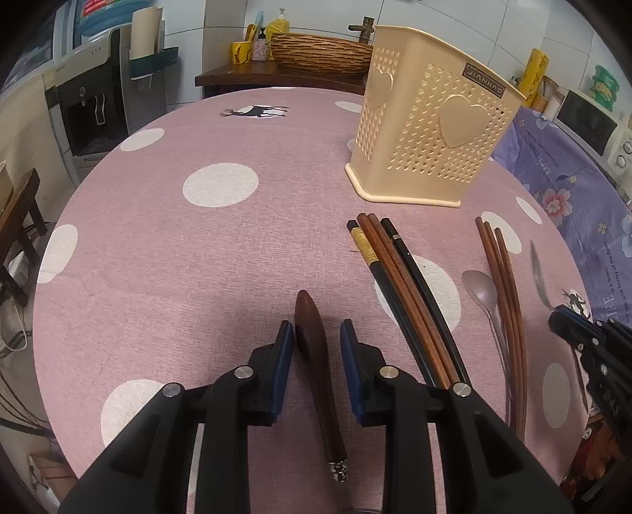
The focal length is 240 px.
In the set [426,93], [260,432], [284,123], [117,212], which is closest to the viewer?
[260,432]

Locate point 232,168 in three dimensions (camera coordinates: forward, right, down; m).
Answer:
(0.212, -0.081, -0.094)

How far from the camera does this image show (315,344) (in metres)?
0.117

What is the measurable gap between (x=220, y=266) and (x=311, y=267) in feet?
0.194

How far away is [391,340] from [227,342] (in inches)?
3.71

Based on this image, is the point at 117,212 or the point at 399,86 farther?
the point at 117,212

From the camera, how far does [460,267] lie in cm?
18.2

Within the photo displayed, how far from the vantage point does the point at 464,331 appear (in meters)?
0.146

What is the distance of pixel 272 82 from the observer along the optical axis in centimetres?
56.6

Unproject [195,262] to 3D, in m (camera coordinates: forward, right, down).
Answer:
(0.146, -0.080, -0.002)

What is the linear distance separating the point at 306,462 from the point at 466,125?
255mm

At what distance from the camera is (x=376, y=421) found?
0.067 metres

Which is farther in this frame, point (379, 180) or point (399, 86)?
point (379, 180)

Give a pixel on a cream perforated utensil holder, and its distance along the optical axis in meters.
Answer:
(431, 131), 0.154 meters

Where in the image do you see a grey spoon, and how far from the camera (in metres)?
(484,293), 0.167 metres

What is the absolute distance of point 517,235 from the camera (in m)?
0.239

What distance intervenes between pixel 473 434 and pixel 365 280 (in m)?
0.121

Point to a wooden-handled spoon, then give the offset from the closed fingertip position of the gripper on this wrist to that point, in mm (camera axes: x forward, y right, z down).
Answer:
(316, 356), offset (-16, 0, 10)

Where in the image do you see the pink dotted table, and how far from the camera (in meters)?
[198,257], 0.149 meters

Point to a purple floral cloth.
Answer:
(561, 166)

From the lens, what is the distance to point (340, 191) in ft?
0.697

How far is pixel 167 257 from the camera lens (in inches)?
5.67
